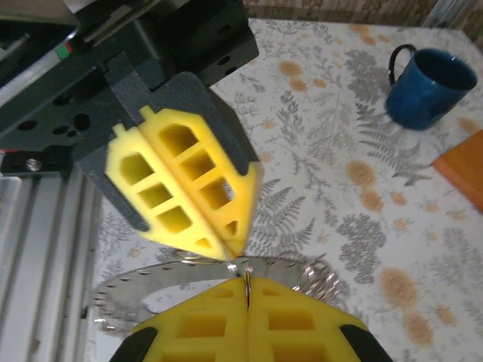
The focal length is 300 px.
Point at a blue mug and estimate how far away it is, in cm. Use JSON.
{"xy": [410, 97], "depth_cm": 41.4}
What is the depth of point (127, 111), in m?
0.095
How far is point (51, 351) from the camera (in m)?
0.248
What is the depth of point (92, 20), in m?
0.098
